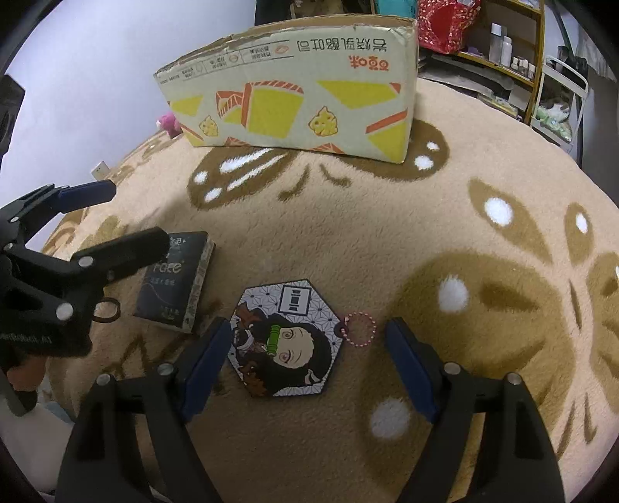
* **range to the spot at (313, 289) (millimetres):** 131
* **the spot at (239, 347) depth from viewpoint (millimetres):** 121
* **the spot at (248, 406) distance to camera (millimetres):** 107
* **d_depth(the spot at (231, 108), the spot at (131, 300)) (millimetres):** 24
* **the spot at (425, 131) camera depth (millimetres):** 197
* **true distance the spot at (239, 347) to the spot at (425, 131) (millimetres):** 248
